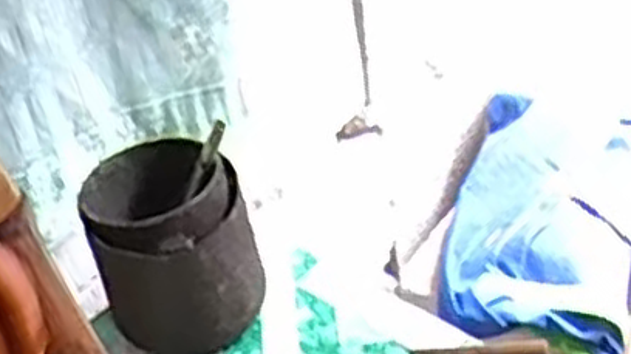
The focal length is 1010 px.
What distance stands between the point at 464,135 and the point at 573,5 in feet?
1.03

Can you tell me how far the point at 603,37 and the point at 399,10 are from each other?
445 millimetres

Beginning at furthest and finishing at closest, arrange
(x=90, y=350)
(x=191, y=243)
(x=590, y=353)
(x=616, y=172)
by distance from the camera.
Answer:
(x=616, y=172), (x=590, y=353), (x=191, y=243), (x=90, y=350)

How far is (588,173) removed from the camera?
1.03 m

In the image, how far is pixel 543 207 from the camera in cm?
90.6

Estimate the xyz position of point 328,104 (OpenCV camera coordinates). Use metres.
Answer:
(0.012, -0.063, 0.891)

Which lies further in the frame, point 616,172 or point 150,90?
point 616,172

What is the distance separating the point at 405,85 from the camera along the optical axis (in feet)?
3.16

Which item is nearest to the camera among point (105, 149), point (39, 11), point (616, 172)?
point (39, 11)

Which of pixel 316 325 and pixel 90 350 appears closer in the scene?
pixel 90 350

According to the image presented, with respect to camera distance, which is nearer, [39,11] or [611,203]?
[39,11]

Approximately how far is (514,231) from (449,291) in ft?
0.30

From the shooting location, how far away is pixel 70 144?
2.165ft

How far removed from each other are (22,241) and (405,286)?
24.80 inches

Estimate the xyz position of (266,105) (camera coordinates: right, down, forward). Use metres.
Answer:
(-0.040, -0.058, 0.844)

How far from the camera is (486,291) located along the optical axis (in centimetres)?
84.5

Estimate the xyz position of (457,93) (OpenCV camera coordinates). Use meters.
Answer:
(0.144, -0.085, 1.028)

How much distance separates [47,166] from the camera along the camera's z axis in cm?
65.1

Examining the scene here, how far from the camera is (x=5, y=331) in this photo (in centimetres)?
30.0

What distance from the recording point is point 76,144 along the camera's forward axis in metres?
0.66

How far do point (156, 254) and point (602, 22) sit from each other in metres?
0.90

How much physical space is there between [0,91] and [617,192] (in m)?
0.64

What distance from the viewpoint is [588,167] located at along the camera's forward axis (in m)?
1.03
